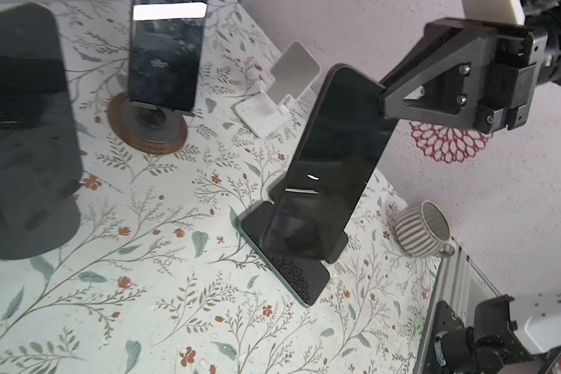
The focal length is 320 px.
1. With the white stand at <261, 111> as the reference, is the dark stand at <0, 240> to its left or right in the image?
left
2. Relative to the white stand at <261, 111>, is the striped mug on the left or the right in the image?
right
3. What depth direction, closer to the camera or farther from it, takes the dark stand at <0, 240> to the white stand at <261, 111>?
farther
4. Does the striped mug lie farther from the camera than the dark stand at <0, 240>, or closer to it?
farther
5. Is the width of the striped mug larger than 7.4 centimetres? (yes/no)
yes
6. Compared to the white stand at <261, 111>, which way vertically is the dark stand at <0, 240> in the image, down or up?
down
